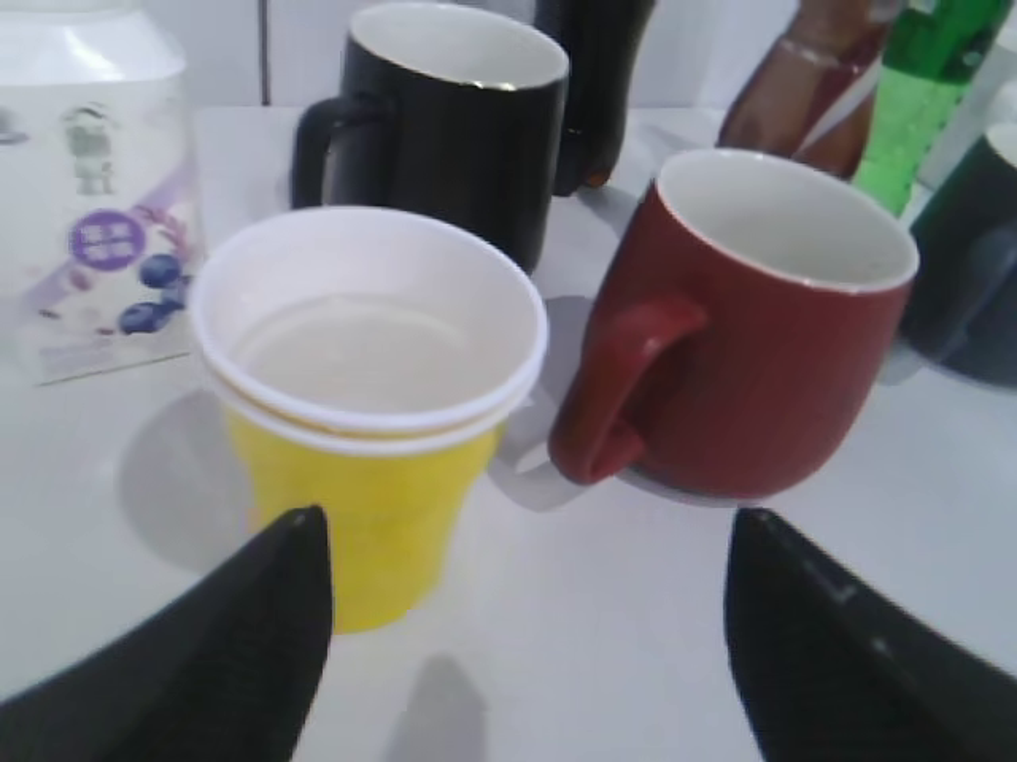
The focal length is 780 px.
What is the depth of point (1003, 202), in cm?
29.7
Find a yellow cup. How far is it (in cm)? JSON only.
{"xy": [390, 475], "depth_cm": 14.5}
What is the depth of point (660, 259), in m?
0.22
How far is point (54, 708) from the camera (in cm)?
6.7
